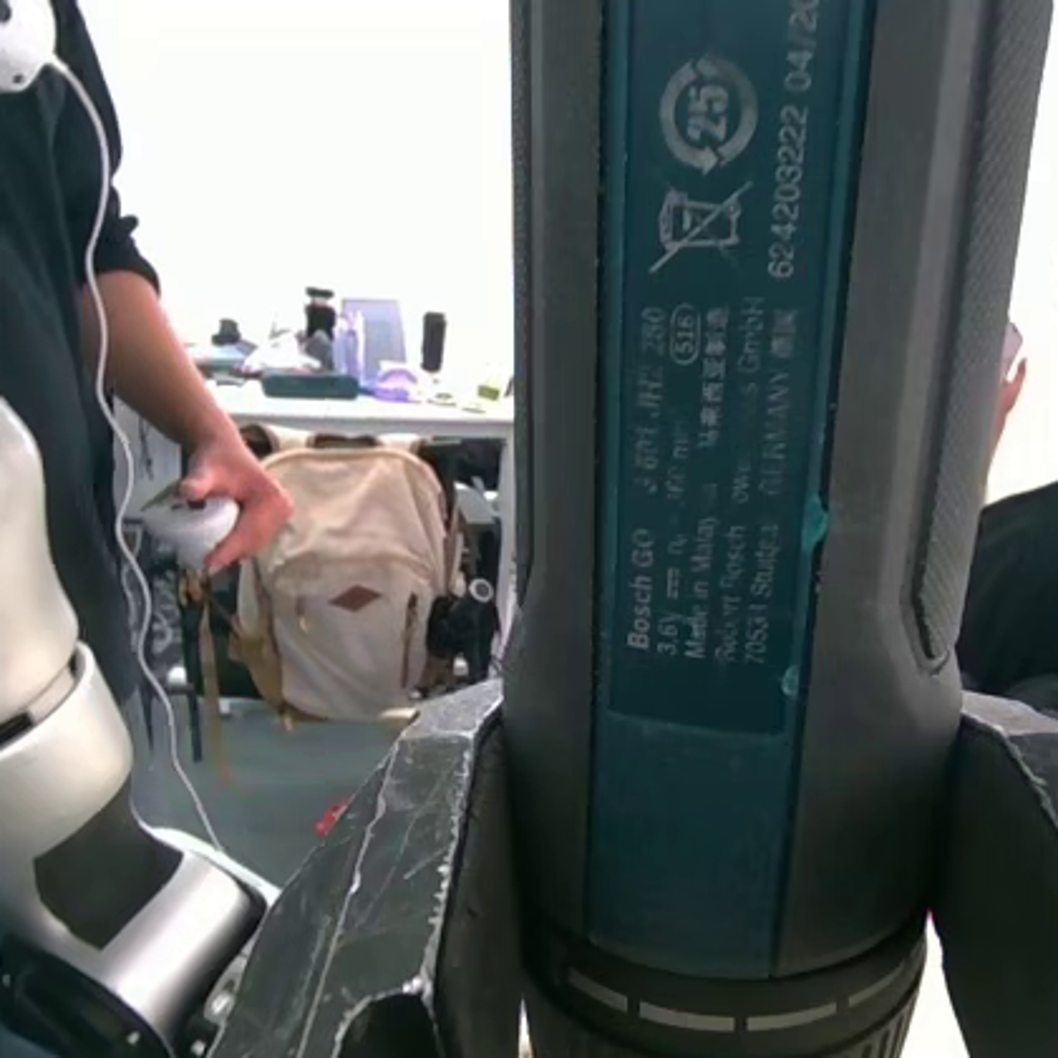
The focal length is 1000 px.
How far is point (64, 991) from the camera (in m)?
0.30
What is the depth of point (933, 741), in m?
0.07
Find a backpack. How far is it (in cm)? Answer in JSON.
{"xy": [341, 590], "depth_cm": 124.8}
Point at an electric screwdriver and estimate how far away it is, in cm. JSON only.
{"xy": [767, 207], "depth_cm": 5.9}
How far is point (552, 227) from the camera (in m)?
0.06
